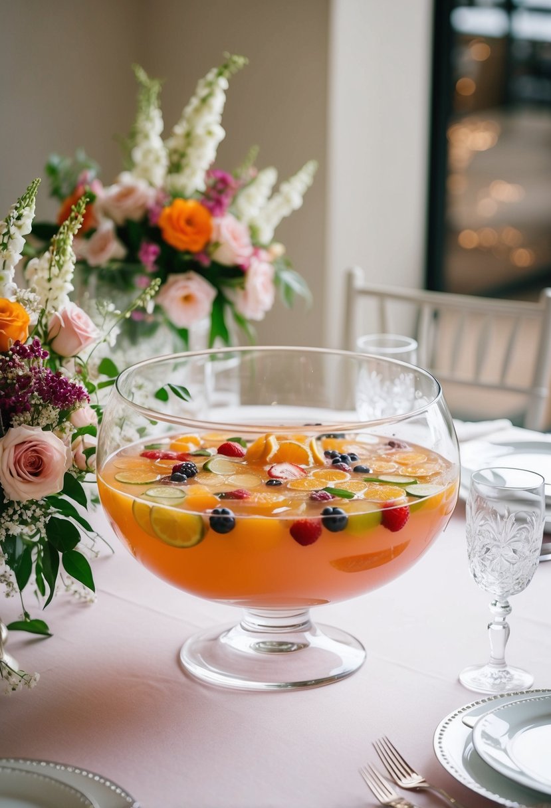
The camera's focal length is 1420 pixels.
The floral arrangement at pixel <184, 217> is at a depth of 1.72 metres.
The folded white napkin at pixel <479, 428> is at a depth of 1.62 metres.
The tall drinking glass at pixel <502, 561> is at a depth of 1.07 metres.
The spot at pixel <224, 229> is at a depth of 1.74 metres.
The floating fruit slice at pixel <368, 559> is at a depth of 1.06 metres.
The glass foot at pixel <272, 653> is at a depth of 1.12 metres.
